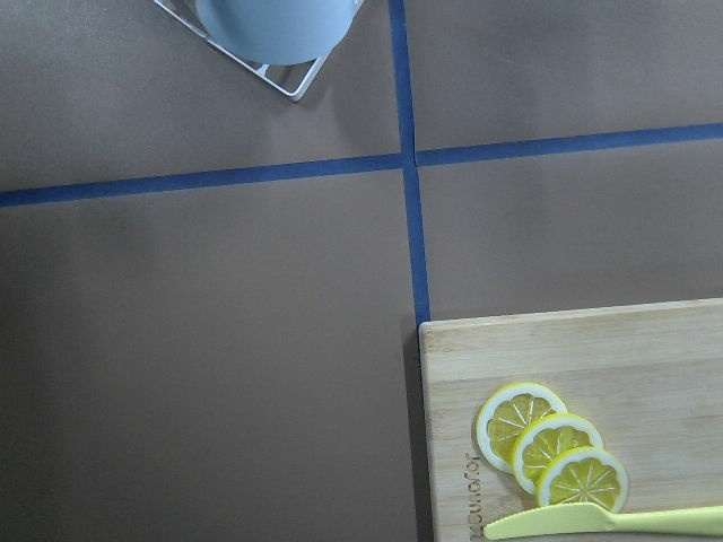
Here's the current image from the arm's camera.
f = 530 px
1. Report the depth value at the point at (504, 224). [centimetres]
About 32.6 cm
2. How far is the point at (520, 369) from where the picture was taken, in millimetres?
About 313 mm
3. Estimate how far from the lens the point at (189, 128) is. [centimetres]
About 32.6 cm
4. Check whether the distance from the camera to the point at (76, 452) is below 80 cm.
Yes
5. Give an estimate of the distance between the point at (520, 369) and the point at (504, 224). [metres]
About 0.089 m
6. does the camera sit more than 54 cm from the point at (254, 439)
No
